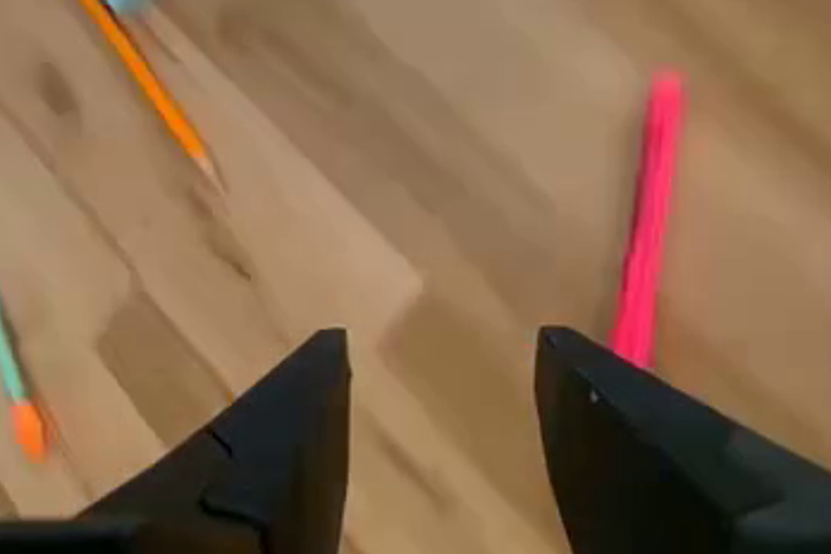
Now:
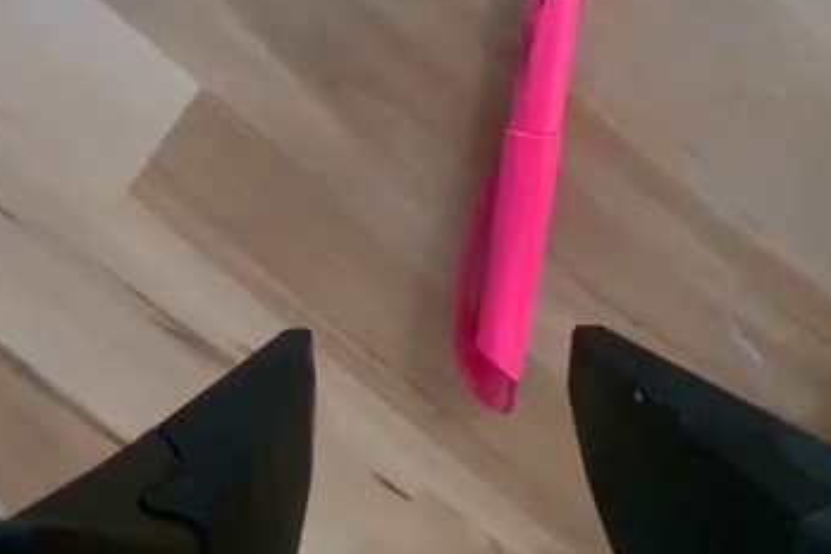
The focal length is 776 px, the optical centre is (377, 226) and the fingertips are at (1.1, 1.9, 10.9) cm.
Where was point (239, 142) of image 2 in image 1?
[447, 322]
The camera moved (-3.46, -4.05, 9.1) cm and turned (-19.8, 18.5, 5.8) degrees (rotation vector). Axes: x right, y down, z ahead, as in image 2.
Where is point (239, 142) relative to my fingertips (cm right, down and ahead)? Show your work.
Match in image 1: (447, 322)
Lens distortion: small
Corrected for the turn = (447, 322) rotated by (19.8, -18.5, -5.8) degrees = (185, 53)
Disparity in y = 53 − 142 = -89 px
Pixels from centre = 53 − 226 = -173 px
Depth = (focal length × move down − pixels from centre × move ahead) ÷ disparity = (776 × (-4.05) − (-173) × 9.1) ÷ (-89) = (-3142.8 − (-1574.3)) ÷ (-89) = -1568.5 ÷ (-89) = 17.6 cm
Right of the camera = (x − centre x) × depth ÷ focal length = (239 − 377) × 17.6 ÷ 776 = -3.1 cm
Down from the camera = (y − centre y) × depth ÷ focal length = (142 − 226) × 17.6 ÷ 776 = -1.9 cm
Offset = (right, down, depth) − fingertips = (-3.1, -1.9, 17.6) − (1.1, 1.9, 10.9) = (-4.2, -3.8, 6.7) cm
Would closing now pinch that exact spot? no
